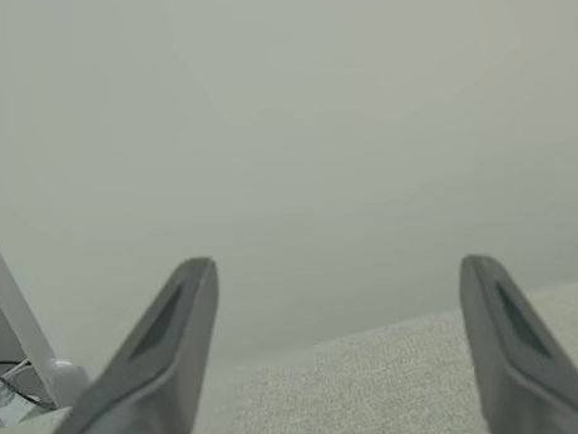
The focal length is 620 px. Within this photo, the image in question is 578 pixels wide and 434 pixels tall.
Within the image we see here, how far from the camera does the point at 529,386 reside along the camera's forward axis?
7.6 cm

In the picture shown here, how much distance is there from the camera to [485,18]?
52.0 cm

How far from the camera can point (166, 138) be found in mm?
557

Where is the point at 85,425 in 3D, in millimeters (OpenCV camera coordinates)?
(-24, 25, 72)

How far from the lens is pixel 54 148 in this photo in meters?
0.559

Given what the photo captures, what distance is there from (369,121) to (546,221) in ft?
0.715

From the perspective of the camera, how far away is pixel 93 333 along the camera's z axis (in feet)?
2.146

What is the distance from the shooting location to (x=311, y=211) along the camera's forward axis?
59.7 centimetres

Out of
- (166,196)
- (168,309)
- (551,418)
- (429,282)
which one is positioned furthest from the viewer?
(429,282)

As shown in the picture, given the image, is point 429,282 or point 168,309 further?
point 429,282

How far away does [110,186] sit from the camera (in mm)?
577

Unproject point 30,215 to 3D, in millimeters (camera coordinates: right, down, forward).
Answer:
(-245, -2, 588)

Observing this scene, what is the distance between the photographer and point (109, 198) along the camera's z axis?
0.582 m

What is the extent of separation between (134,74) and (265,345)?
1.028 feet

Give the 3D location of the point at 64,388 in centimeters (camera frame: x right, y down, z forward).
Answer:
(-24.8, 19.0, 67.8)

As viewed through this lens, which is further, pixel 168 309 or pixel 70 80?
pixel 70 80

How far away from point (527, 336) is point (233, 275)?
54.8cm

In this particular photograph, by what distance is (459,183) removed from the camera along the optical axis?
59.0 cm

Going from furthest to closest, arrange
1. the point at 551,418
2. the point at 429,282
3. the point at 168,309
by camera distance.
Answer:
the point at 429,282, the point at 168,309, the point at 551,418

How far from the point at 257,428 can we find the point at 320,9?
34.2cm

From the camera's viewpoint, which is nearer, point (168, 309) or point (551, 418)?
point (551, 418)

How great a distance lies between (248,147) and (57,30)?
0.185m
